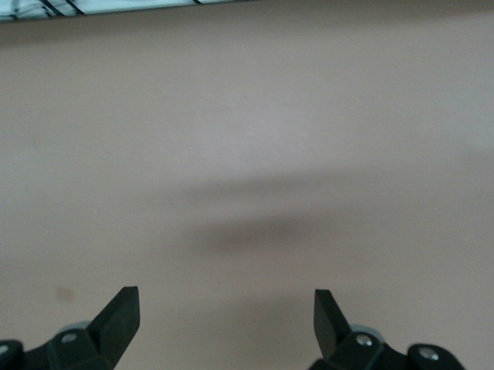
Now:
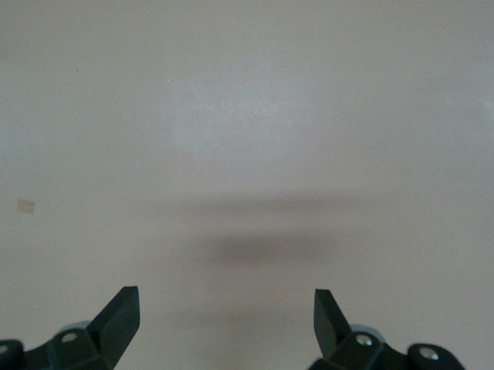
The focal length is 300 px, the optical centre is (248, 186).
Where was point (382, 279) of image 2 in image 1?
[436, 339]
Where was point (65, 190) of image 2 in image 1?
[101, 273]
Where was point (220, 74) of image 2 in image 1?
[256, 144]
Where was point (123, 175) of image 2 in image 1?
[161, 254]
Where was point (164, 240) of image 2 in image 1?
[208, 317]
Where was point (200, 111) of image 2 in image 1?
[237, 183]
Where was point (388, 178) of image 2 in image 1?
[436, 236]
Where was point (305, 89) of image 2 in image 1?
[344, 153]
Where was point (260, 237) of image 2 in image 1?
[307, 306]
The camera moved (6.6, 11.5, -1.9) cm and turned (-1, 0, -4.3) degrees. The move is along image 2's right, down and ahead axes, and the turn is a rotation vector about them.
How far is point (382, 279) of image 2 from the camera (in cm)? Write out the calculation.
Match in image 1: (436, 339)
Lens distortion: small
With the camera's turn undone = (436, 339) rotated by (1, 0, 4.3) degrees = (423, 346)
Parallax in y = 346 − 279 = 67 px
Pixels from centre = 346 − 186 = 160 px
Depth = (focal length × move down − pixels from centre × move ahead) ÷ parallax = (300 × 11.5 − 160 × (-1.9)) ÷ 67 = (3450 − (-304)) ÷ 67 = 3754 ÷ 67 = 56.0 cm
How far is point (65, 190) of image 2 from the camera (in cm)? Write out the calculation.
Match in image 1: (101, 273)
Lens distortion: small
With the camera's turn undone = (101, 273) rotated by (1, 0, 4.3) degrees = (96, 256)
Parallax in y = 256 − 190 = 66 px
Pixels from centre = 256 − 186 = 70 px
Depth = (focal length × move down − pixels from centre × move ahead) ÷ parallax = (300 × 11.5 − 70 × (-1.9)) ÷ 66 = (3450 − (-133)) ÷ 66 = 3583 ÷ 66 = 54.3 cm
